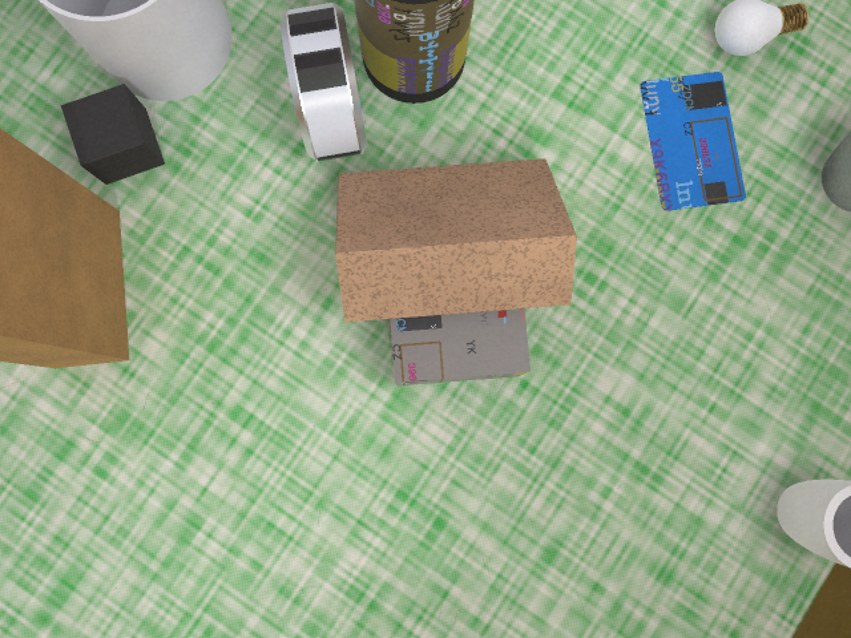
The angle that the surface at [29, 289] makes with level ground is 90 deg.
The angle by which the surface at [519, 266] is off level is 46 deg.
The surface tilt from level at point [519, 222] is 44 deg.
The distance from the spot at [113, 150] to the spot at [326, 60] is 13.9 centimetres.
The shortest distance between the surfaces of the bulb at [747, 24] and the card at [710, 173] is 1.2 centimetres.
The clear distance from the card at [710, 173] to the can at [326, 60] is 17.9 centimetres.
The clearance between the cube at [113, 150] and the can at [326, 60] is 9.2 centimetres.
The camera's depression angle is 83 deg.
